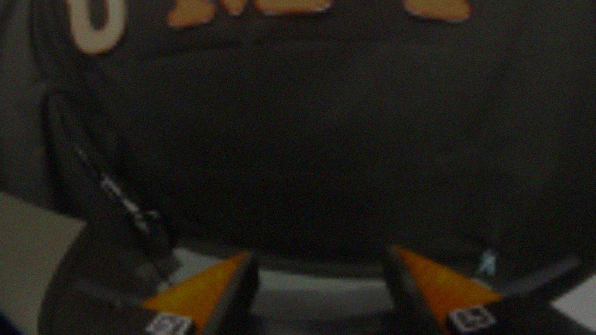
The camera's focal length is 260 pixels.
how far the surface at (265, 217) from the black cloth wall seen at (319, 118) Straight line: 46.1 cm.
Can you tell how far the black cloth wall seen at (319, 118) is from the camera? It's 61.9 cm away.
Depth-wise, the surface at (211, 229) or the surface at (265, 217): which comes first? The surface at (265, 217) is closest.
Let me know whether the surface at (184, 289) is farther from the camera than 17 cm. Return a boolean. false
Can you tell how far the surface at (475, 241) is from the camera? About 88.4 cm.
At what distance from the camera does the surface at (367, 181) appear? Maybe 72.7 cm.
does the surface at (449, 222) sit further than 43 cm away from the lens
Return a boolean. true
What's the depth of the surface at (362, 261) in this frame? It's 100.9 cm away.
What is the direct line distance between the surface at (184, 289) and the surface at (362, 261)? Somewhere around 103.4 cm.
